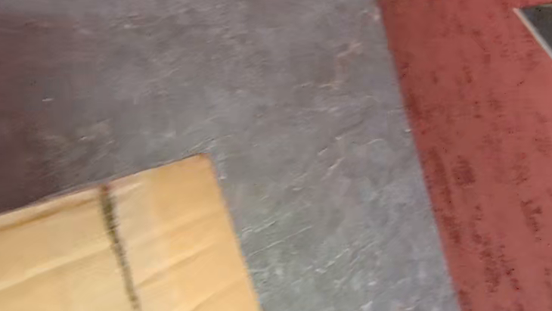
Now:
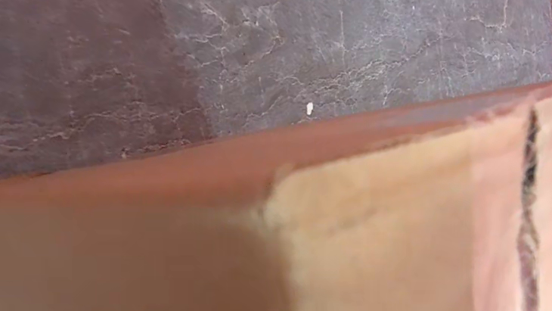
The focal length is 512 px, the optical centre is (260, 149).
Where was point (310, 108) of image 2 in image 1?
hidden
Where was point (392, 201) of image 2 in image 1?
out of view
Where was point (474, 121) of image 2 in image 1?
[36, 206]
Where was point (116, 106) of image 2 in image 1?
out of view
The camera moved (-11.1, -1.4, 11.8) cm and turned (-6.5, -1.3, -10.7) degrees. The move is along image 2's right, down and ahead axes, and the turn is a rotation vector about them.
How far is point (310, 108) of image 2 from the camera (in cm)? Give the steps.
Same point in image 1: hidden, so can't triangulate
Estimated depth ≈ 30.2 cm
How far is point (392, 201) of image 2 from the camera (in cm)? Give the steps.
Same point in image 1: out of view, so can't triangulate
Estimated depth ≈ 5.9 cm
